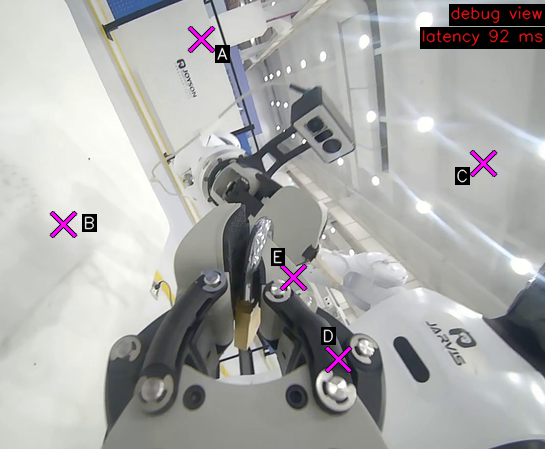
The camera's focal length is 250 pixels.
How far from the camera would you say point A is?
Roughly 8 feet.
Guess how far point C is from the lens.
Its depth is about 11 feet.
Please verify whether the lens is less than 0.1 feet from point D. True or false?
False
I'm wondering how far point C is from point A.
They're about 13 feet apart.
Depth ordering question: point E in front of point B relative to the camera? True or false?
True
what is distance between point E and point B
Looks like 1 foot.
